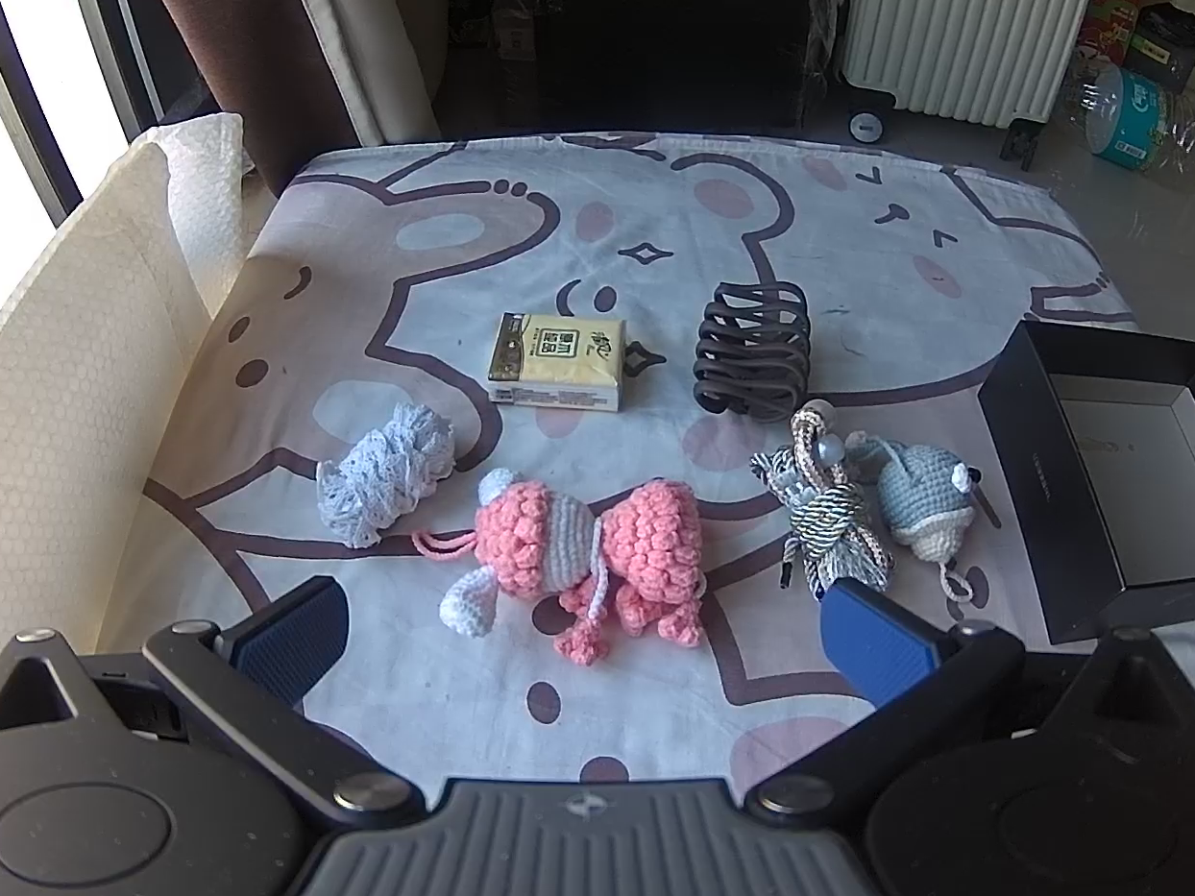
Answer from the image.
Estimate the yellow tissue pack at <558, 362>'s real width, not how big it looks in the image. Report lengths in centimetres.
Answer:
7.6 centimetres
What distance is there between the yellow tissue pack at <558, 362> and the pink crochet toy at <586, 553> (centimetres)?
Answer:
12.1 centimetres
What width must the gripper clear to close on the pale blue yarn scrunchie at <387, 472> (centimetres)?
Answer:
4.4 centimetres
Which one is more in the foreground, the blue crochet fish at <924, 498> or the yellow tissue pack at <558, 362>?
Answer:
the blue crochet fish
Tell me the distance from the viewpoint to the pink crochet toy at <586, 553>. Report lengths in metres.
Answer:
0.319 metres
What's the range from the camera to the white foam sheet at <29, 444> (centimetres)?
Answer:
27.9 centimetres
